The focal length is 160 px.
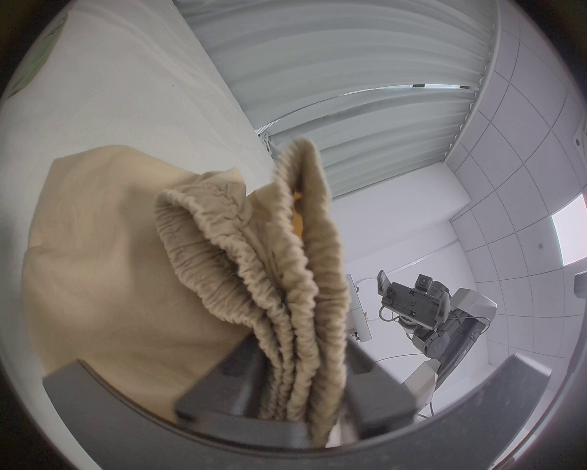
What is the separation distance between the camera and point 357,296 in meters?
2.064

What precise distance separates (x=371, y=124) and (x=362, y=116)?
5.72 inches

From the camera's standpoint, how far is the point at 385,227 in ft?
6.413

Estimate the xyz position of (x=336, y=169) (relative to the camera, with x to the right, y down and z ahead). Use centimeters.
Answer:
(47.3, -72.4, 164.7)

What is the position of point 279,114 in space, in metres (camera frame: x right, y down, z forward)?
(-0.098, -0.876, 0.985)

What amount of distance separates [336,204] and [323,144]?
3.163 feet

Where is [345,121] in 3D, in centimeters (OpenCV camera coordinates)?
(42.6, -92.3, 108.9)

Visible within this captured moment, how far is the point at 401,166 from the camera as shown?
1799 mm

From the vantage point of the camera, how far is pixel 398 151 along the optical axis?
5.014 feet

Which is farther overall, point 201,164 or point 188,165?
point 201,164

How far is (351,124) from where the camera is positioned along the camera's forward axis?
3.681 ft

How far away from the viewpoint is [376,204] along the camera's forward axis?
201.3cm

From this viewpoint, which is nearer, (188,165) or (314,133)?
(188,165)

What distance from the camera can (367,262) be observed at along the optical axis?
8.078 feet

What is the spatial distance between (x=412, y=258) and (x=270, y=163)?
267.9 cm

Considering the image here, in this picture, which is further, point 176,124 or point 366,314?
point 366,314

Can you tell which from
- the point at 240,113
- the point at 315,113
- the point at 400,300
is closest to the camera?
the point at 400,300

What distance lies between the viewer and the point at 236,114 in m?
0.659

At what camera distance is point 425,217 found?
1820mm

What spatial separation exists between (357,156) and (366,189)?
668 millimetres

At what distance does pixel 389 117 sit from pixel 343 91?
1.735ft

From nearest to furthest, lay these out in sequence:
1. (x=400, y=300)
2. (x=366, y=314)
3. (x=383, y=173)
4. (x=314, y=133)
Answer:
1. (x=400, y=300)
2. (x=314, y=133)
3. (x=383, y=173)
4. (x=366, y=314)

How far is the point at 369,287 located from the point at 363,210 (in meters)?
1.233
